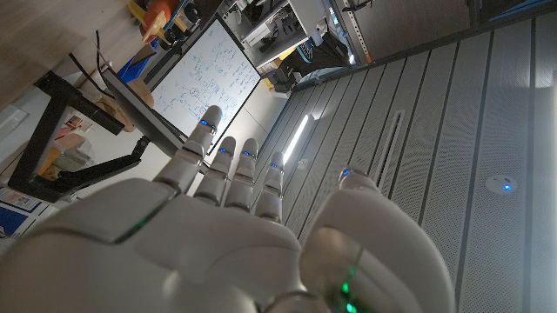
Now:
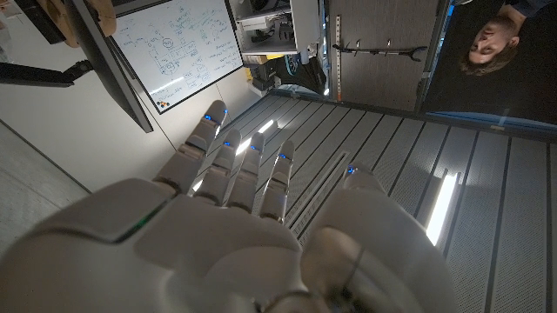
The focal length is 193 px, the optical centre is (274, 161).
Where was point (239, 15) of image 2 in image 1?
[242, 34]
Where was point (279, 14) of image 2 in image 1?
[278, 11]
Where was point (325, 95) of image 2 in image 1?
[352, 64]
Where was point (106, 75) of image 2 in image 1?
[161, 140]
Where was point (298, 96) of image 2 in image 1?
[324, 80]
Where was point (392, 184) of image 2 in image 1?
[478, 122]
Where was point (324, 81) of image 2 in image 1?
[345, 51]
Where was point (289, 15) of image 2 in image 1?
[287, 6]
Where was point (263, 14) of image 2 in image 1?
[262, 21]
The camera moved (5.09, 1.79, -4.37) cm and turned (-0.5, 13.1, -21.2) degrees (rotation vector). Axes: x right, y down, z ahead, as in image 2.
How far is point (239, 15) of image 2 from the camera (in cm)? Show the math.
Match in image 1: (242, 34)
Lens distortion: small, but non-square pixels can throw off triangulation
Estimated depth ≈ 225.2 cm
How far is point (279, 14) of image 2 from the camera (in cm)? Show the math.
Match in image 1: (278, 11)
Lens distortion: small, but non-square pixels can throw off triangulation
Estimated depth ≈ 199.1 cm
